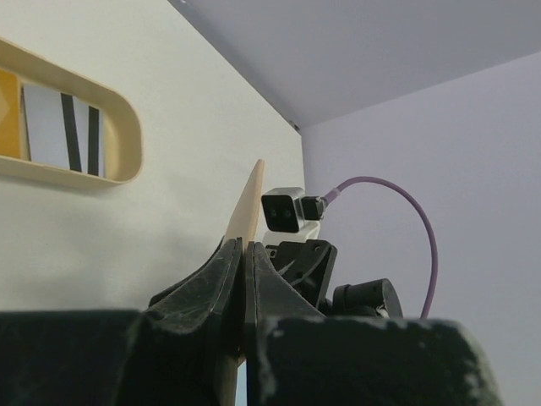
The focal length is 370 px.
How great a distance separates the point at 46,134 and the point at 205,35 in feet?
1.36

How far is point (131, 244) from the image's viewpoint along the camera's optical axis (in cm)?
40.1

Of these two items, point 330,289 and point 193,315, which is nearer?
point 193,315

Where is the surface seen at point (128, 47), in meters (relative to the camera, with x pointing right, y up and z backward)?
(-0.183, 0.200, -0.466)

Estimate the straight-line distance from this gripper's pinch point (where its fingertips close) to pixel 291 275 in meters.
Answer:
0.16

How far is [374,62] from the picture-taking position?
0.76m

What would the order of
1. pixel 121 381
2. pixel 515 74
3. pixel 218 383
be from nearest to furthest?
pixel 121 381 → pixel 218 383 → pixel 515 74

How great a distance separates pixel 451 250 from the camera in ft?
2.38

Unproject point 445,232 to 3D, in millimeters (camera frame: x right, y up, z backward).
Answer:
(349, -59, -741)

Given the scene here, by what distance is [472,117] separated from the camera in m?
0.78

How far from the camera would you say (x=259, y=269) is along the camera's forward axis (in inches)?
4.24

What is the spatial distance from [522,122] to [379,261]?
1.276 feet

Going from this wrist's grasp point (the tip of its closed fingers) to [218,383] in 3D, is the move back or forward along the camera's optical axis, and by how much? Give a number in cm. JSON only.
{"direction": "back", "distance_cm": 7.7}

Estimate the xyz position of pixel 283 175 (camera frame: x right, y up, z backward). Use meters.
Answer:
(0.028, 0.059, -0.802)

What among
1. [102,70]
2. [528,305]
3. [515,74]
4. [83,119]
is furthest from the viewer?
[515,74]

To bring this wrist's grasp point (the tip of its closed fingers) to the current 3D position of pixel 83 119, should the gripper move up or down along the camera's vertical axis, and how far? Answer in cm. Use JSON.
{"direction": "up", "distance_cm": 10.4}

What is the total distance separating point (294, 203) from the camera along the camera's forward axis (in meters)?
0.35

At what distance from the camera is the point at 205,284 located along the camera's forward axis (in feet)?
0.31

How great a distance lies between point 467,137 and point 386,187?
18.9 centimetres

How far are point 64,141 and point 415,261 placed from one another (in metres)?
0.67

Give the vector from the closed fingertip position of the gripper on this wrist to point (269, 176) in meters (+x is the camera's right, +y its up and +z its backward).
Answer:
(0.006, 0.071, -0.590)

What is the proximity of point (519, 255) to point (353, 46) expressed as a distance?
0.49m

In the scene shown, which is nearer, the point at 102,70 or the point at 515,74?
the point at 102,70

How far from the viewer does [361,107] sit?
90.6 centimetres

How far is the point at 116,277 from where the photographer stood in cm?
37.5

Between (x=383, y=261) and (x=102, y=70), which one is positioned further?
(x=383, y=261)

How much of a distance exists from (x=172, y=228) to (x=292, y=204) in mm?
185
